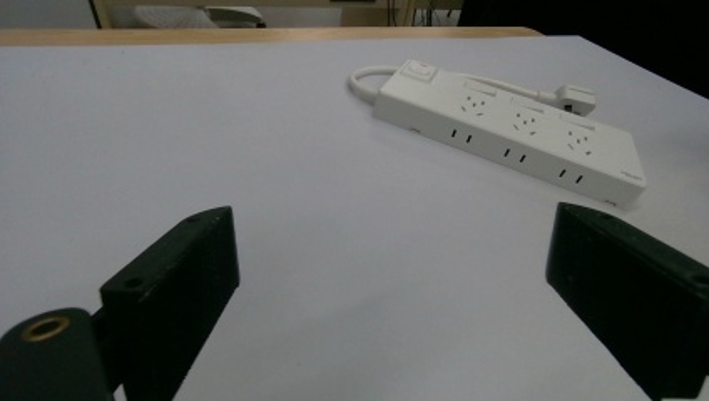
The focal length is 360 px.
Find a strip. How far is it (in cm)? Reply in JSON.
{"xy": [509, 132], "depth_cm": 27.9}
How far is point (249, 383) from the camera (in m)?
0.144
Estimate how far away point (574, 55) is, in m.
0.532
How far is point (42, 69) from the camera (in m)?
0.285
